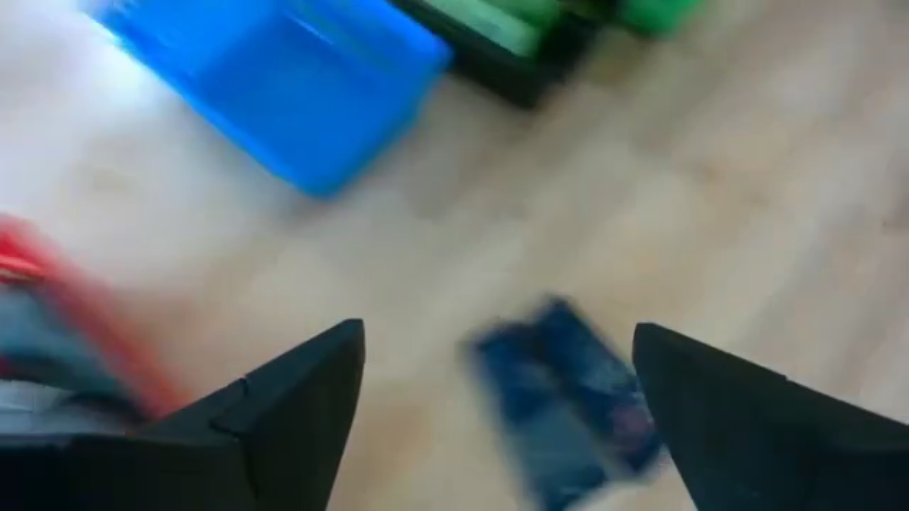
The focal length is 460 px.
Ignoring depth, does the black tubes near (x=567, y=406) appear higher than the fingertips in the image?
no
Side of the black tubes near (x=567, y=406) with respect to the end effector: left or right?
right
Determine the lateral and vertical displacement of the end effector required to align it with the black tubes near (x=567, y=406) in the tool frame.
4.7 cm to the right / 9.9 cm down
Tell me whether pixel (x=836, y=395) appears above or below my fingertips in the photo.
below
